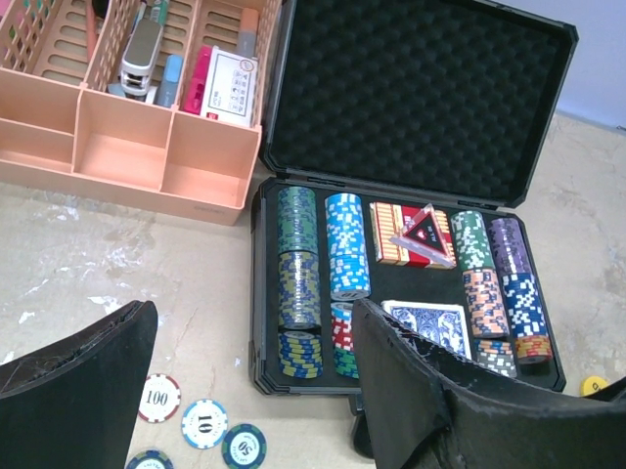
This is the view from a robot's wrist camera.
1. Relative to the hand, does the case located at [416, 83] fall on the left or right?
Horizontally, the case located at [416, 83] is offset from the gripper to the right.
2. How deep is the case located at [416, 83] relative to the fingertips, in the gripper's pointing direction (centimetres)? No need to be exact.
Counting only the direction the gripper points, the case located at [416, 83] is ahead of the jaw tips by 35 centimetres.
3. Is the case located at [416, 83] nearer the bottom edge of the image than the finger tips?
No.
